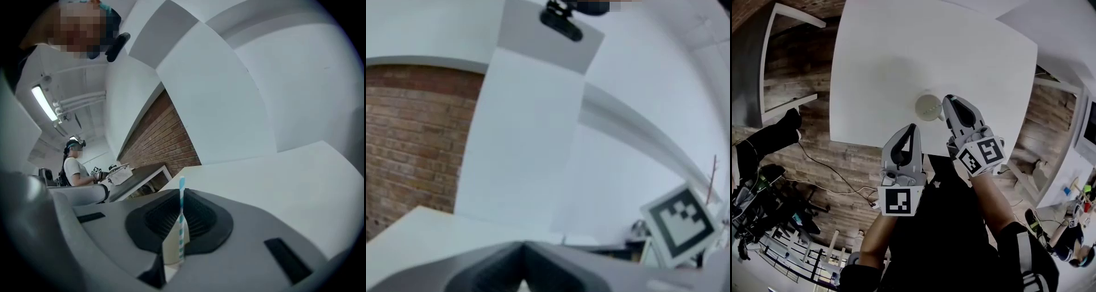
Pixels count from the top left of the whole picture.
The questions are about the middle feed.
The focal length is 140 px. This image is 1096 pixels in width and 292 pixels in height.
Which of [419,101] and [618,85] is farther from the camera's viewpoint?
[618,85]

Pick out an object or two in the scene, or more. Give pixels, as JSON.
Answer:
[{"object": "brick wall", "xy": [382, 149]}]

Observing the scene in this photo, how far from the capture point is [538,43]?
526 mm

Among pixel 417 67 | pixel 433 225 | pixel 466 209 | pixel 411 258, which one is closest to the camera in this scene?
pixel 411 258

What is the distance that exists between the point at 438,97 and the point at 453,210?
613 mm

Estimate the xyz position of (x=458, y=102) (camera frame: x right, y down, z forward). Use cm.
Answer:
(-44.5, -24.1, 62.3)

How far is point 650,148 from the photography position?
103.9 cm

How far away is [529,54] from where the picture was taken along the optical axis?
55.5 centimetres

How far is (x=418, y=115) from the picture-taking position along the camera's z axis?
0.548m

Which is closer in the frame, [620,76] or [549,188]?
[549,188]

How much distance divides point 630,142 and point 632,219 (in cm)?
59.3

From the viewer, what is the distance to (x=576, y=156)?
80.4 centimetres

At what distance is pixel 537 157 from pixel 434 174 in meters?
0.544

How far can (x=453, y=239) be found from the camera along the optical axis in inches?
11.64

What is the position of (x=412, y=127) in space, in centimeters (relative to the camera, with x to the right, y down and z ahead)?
(-69.1, -13.2, 53.3)

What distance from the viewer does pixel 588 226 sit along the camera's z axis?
818 mm

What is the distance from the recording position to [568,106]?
59.8cm

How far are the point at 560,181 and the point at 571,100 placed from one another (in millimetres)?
341
